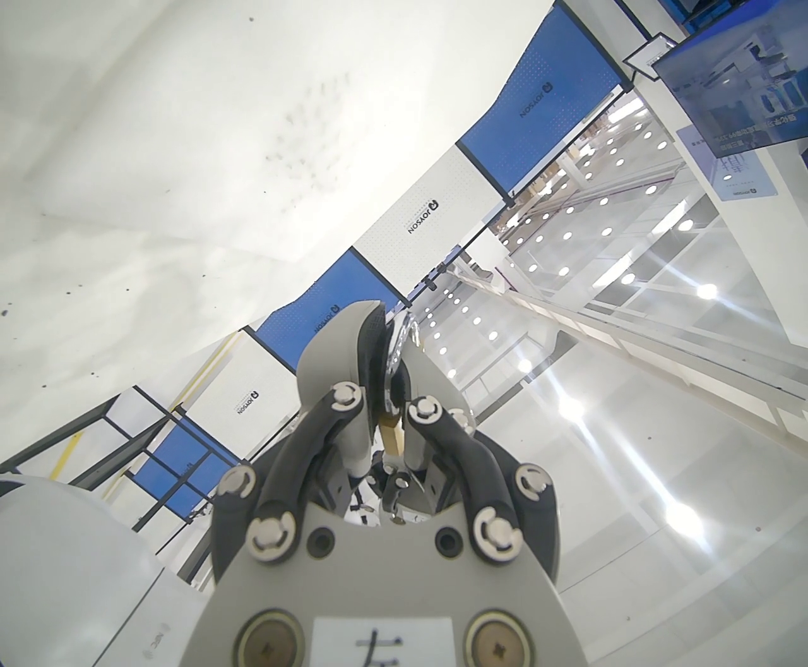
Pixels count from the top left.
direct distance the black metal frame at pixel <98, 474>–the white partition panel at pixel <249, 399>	278.6 cm
